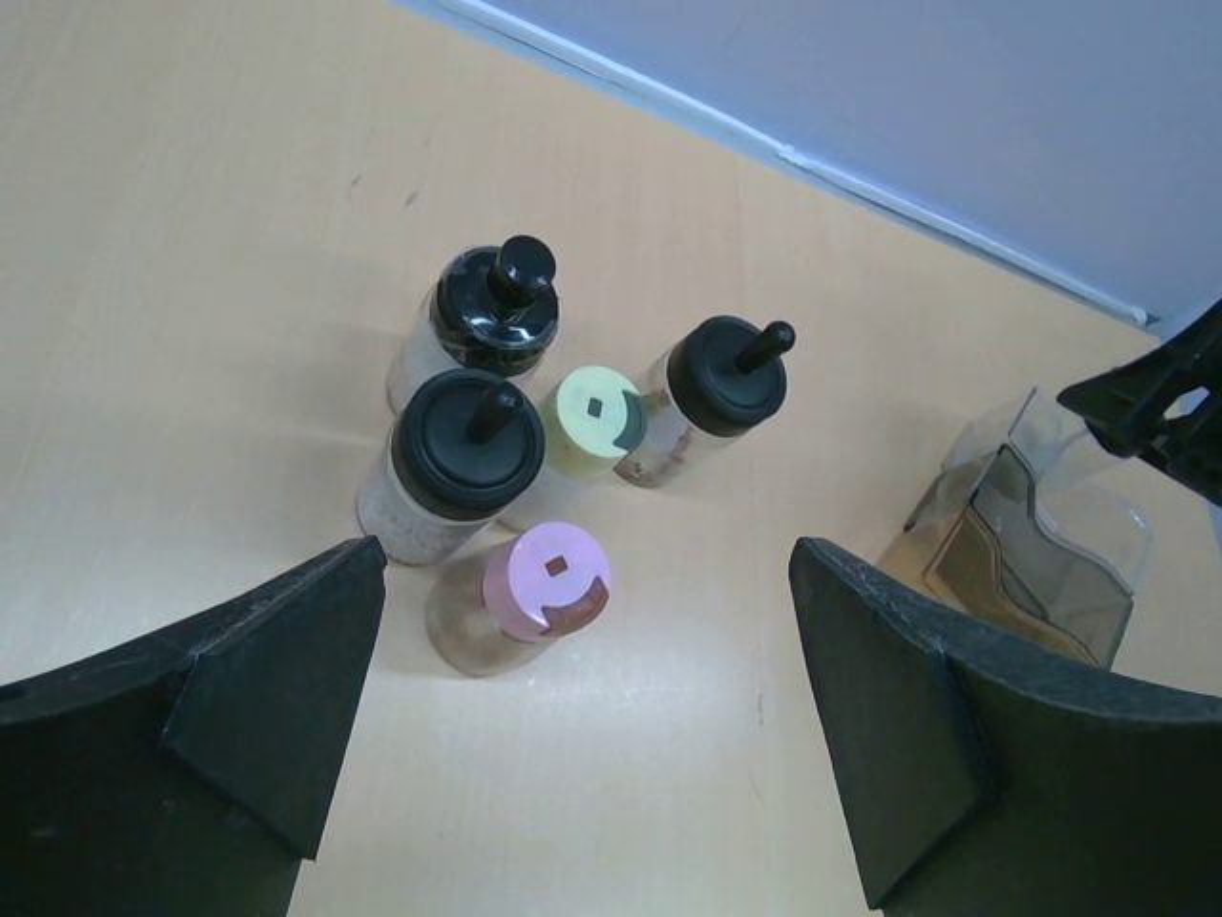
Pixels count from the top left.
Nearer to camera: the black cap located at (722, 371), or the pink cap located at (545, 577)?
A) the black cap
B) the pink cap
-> B
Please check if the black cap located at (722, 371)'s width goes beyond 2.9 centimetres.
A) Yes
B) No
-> A
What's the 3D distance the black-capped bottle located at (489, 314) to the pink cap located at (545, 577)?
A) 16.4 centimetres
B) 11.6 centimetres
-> B
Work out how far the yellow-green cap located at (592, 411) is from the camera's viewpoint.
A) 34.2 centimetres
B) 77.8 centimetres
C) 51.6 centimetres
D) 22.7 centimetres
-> A
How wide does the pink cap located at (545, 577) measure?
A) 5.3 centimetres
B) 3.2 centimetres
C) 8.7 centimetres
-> A
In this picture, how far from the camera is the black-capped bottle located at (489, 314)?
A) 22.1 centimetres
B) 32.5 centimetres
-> B
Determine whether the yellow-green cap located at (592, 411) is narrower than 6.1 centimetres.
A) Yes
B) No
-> A
